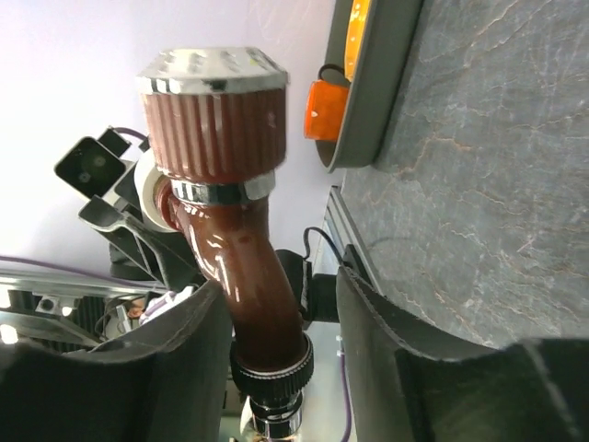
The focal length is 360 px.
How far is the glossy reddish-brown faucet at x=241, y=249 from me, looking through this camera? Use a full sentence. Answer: The depth of the glossy reddish-brown faucet at x=241, y=249 is 11.3cm.
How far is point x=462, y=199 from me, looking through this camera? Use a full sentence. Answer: The depth of point x=462, y=199 is 28.4cm.
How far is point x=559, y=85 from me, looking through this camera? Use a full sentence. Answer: The depth of point x=559, y=85 is 20.2cm.
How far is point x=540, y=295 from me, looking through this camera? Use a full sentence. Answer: The depth of point x=540, y=295 is 19.9cm.
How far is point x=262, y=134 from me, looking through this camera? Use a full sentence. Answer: The depth of point x=262, y=134 is 9.9cm.
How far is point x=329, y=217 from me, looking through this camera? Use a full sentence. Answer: The depth of point x=329, y=217 is 72.9cm.
